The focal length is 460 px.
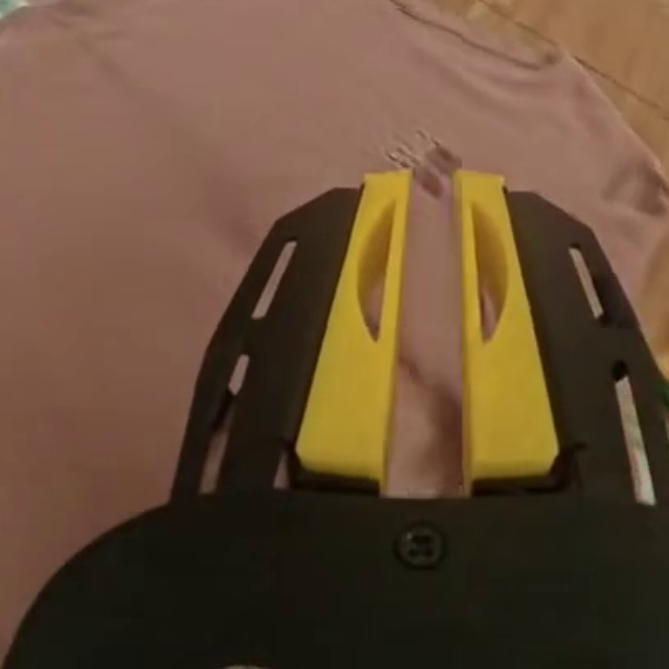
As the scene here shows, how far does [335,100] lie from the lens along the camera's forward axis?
0.286 m

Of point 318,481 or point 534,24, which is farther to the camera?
point 534,24

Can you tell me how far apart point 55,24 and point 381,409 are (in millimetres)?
431

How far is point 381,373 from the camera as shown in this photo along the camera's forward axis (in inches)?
3.00

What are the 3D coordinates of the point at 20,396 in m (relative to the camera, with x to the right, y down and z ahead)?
(-0.178, 0.047, 0.244)

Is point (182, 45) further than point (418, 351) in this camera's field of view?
Yes

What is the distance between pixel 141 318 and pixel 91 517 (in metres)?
0.111

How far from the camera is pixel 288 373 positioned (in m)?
0.077

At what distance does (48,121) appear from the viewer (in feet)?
0.924

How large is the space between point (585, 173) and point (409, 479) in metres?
0.232

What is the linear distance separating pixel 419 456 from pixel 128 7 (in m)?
0.400

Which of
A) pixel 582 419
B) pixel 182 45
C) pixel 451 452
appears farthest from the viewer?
pixel 182 45

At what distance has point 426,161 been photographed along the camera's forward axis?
10.76 inches

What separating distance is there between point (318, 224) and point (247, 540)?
0.210 ft

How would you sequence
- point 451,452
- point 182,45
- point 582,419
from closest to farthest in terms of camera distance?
1. point 582,419
2. point 451,452
3. point 182,45

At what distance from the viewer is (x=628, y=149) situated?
28.6 centimetres

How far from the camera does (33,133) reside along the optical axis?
10.99 inches

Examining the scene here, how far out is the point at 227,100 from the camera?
28.3 centimetres

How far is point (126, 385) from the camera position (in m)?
0.247

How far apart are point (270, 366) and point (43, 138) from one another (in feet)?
1.015

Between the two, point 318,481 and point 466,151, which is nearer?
point 318,481

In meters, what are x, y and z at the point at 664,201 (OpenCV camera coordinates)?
(0.242, -0.084, 0.275)

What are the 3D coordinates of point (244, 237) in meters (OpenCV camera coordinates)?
(-0.052, -0.053, 0.261)
